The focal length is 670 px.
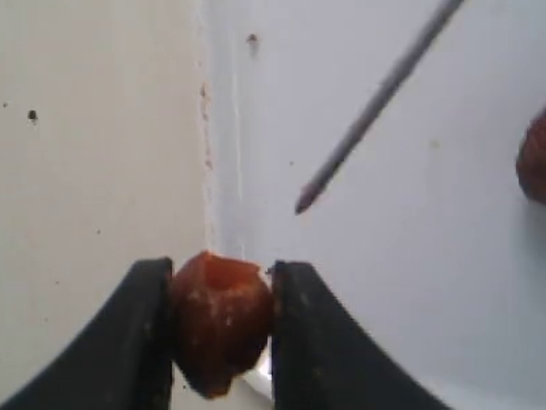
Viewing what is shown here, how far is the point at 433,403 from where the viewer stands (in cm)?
7.9

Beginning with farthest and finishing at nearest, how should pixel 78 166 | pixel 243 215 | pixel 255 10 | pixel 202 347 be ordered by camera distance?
pixel 78 166 → pixel 243 215 → pixel 255 10 → pixel 202 347

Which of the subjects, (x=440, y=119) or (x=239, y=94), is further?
(x=239, y=94)

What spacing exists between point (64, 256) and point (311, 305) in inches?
8.52

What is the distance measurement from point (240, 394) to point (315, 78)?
12.6 centimetres

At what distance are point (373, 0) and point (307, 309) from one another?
0.129 m

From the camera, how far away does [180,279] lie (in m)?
0.118

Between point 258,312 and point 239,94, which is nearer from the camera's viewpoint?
point 258,312

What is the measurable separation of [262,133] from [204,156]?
0.088 feet

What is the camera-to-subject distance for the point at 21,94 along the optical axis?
282 millimetres

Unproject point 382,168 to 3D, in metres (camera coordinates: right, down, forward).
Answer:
(0.034, -0.012, 0.214)

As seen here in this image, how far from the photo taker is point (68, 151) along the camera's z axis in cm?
27.7

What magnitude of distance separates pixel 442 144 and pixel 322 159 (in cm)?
3.9

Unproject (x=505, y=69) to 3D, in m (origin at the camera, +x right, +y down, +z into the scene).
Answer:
(0.064, -0.038, 0.189)

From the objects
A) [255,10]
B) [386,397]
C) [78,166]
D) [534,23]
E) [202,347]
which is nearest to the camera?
[386,397]

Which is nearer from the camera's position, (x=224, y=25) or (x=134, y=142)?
(x=224, y=25)

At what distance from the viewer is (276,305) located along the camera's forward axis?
0.382ft

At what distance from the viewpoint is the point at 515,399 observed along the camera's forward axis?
0.216 meters

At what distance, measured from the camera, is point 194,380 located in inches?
4.53

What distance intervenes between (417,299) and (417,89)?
6.7 cm

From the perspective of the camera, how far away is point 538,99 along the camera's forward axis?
0.188 metres

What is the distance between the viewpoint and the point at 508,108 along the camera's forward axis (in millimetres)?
192

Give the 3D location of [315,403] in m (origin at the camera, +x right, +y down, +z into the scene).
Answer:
(0.005, 0.024, 0.087)
